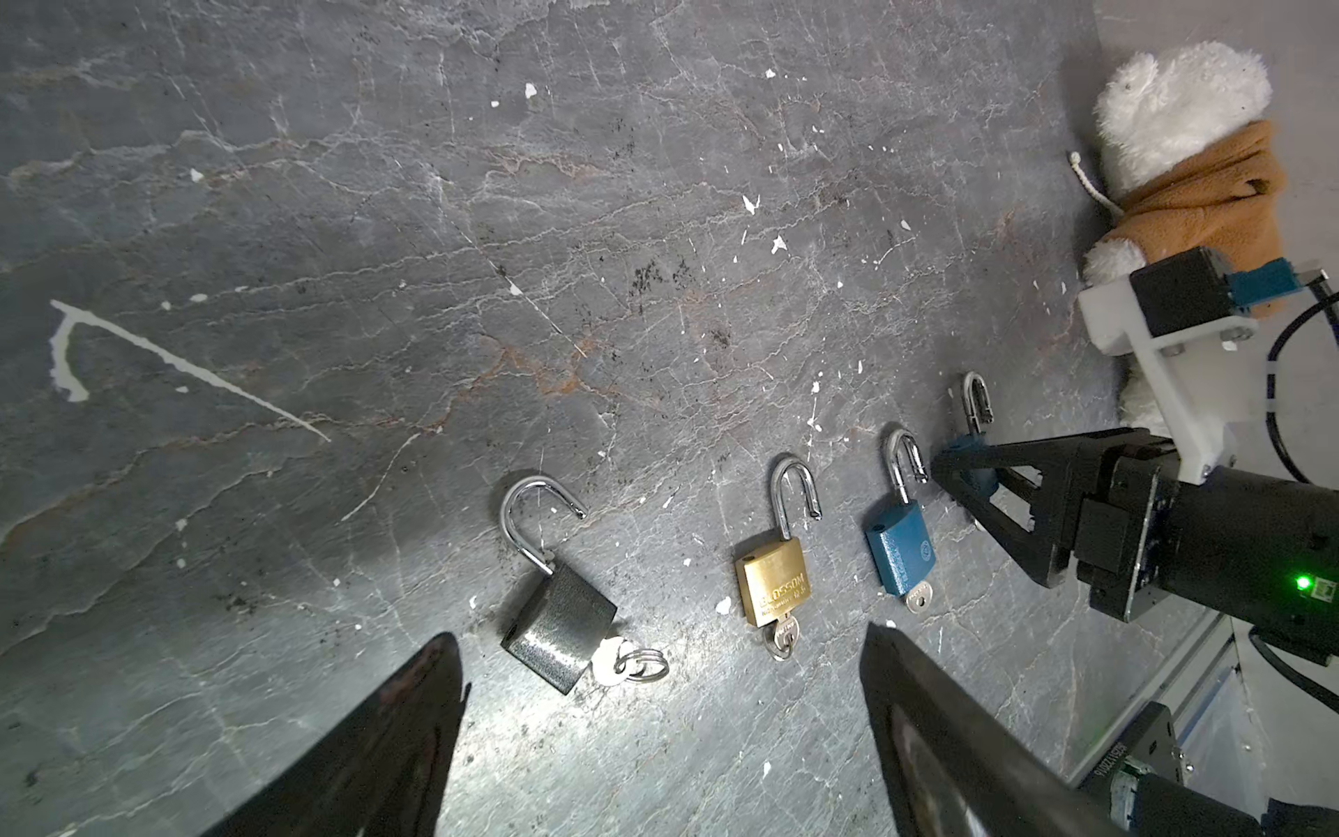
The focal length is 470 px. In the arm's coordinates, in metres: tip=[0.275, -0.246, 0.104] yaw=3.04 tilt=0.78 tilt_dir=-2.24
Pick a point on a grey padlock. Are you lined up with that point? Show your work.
Grey padlock: at (565, 620)
Going straight down, the gripper lands at: (556, 589)
Offset right in the image ≈ 0.003 m
Offset up in the image ≈ -0.010 m
Image right, in the arm's axes = (cos(yaw), sin(yaw)) = (cos(3.04), sin(3.04)) = (-0.995, 0.101)
Image up, in the arm's axes = (-sin(yaw), cos(yaw)) = (-0.101, -0.995)
Move = offset right × image right + offset up × image up = 0.003 × (-0.995, 0.101) + (-0.010) × (-0.101, -0.995) = (-0.002, 0.010) m
Goal = tip + move = (0.275, -0.246) + (-0.002, 0.010) = (0.273, -0.236) m
Length of the move = √((-0.002)² + 0.010²) = 0.010 m
Lined up (within 0.02 m)? 0.010 < 0.02, so yes
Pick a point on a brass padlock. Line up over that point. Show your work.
Brass padlock: at (774, 573)
Going straight down, the gripper lands at: (556, 589)
Offset right in the image ≈ 0.100 m
Offset up in the image ≈ -0.003 m
Image right, in the arm's axes = (cos(yaw), sin(yaw)) = (cos(3.04), sin(3.04)) = (-0.995, 0.101)
Image up, in the arm's axes = (-sin(yaw), cos(yaw)) = (-0.101, -0.995)
Move = offset right × image right + offset up × image up = 0.100 × (-0.995, 0.101) + (-0.003) × (-0.101, -0.995) = (-0.099, 0.013) m
Goal = tip + move = (0.275, -0.246) + (-0.099, 0.013) = (0.176, -0.233) m
Length of the move = √((-0.099)² + 0.013²) = 0.100 m
Already lined up (within 0.02 m)? 0.100 ≥ 0.02, so no
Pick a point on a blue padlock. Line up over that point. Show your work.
Blue padlock: at (899, 536)
Going straight down, the gripper lands at: (556, 589)
Offset right in the image ≈ 0.182 m
Offset up in the image ≈ 0.009 m
Image right, in the arm's axes = (cos(yaw), sin(yaw)) = (cos(3.04), sin(3.04)) = (-0.995, 0.101)
Image up, in the arm's axes = (-sin(yaw), cos(yaw)) = (-0.101, -0.995)
Move = offset right × image right + offset up × image up = 0.182 × (-0.995, 0.101) + 0.009 × (-0.101, -0.995) = (-0.182, 0.009) m
Goal = tip + move = (0.275, -0.246) + (-0.182, 0.009) = (0.093, -0.237) m
Length of the move = √((-0.182)² + 0.009²) = 0.182 m
Already lined up (within 0.02 m)? 0.182 ≥ 0.02, so no
